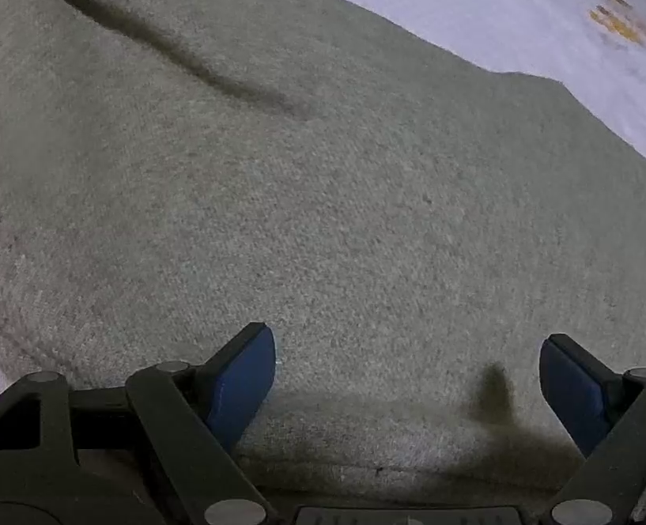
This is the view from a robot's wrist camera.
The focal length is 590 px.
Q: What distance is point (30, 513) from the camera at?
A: 6.2 cm
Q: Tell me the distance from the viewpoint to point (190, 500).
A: 7.0 cm
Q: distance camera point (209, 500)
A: 7.0 cm
